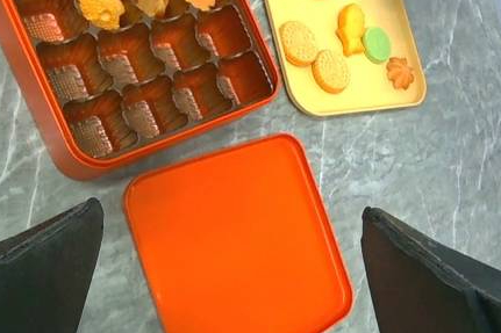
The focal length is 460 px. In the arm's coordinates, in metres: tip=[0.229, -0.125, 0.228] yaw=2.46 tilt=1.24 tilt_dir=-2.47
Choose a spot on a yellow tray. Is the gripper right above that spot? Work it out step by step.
Yellow tray: pixel (370, 93)
Spot straight below the gripper: (79, 257)
Gap right in the picture ≈ 0.300 m
Gap up in the picture ≈ 0.203 m
Picture right, in the arm's axes = (cos(yaw), sin(yaw)) = (cos(2.46), sin(2.46)) = (-0.777, 0.630)
Picture up, in the arm's axes = (-sin(yaw), cos(yaw)) = (-0.630, -0.777)
Move = gap right × picture right + gap up × picture up = 0.300 × (-0.777, 0.630) + 0.203 × (-0.630, -0.777) = (-0.361, 0.031) m
New position = tip + move = (0.229, -0.125) + (-0.361, 0.031) = (-0.132, -0.094) m
Length of the move = √((-0.361)² + 0.031²) = 0.362 m
Lined up (within 0.02 m)? 0.362 ≥ 0.02, so no
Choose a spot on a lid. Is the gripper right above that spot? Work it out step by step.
Lid: pixel (248, 280)
Spot straight below the gripper: (79, 257)
Gap right in the picture ≈ 0.143 m
Gap up in the picture ≈ -0.011 m
Picture right, in the arm's axes = (cos(yaw), sin(yaw)) = (cos(2.46), sin(2.46)) = (-0.777, 0.630)
Picture up, in the arm's axes = (-sin(yaw), cos(yaw)) = (-0.630, -0.777)
Move = gap right × picture right + gap up × picture up = 0.143 × (-0.777, 0.630) + (-0.011) × (-0.630, -0.777) = (-0.104, 0.099) m
New position = tip + move = (0.229, -0.125) + (-0.104, 0.099) = (0.125, -0.026) m
Length of the move = √((-0.104)² + 0.099²) = 0.144 m
Lined up (within 0.02 m)? 0.144 ≥ 0.02, so no
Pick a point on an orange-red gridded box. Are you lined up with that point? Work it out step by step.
Orange-red gridded box: pixel (72, 160)
Spot straight below the gripper: (79, 257)
Gap right in the picture ≈ -0.021 m
Gap up in the picture ≈ 0.059 m
Picture right, in the arm's axes = (cos(yaw), sin(yaw)) = (cos(2.46), sin(2.46)) = (-0.777, 0.630)
Picture up, in the arm's axes = (-sin(yaw), cos(yaw)) = (-0.630, -0.777)
Move = gap right × picture right + gap up × picture up = -0.021 × (-0.777, 0.630) + 0.059 × (-0.630, -0.777) = (-0.021, -0.059) m
New position = tip + move = (0.229, -0.125) + (-0.021, -0.059) = (0.208, -0.184) m
Length of the move = √((-0.021)² + (-0.059)²) = 0.063 m
Lined up (within 0.02 m)? 0.063 ≥ 0.02, so no
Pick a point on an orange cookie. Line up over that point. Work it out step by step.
Orange cookie: pixel (298, 38)
Spot straight below the gripper: (79, 257)
Gap right in the picture ≈ 0.186 m
Gap up in the picture ≈ 0.231 m
Picture right, in the arm's axes = (cos(yaw), sin(yaw)) = (cos(2.46), sin(2.46)) = (-0.777, 0.630)
Picture up, in the arm's axes = (-sin(yaw), cos(yaw)) = (-0.630, -0.777)
Move = gap right × picture right + gap up × picture up = 0.186 × (-0.777, 0.630) + 0.231 × (-0.630, -0.777) = (-0.290, -0.062) m
New position = tip + move = (0.229, -0.125) + (-0.290, -0.062) = (-0.061, -0.187) m
Length of the move = √((-0.290)² + (-0.062)²) = 0.297 m
Already lined up (within 0.02 m)? 0.297 ≥ 0.02, so no
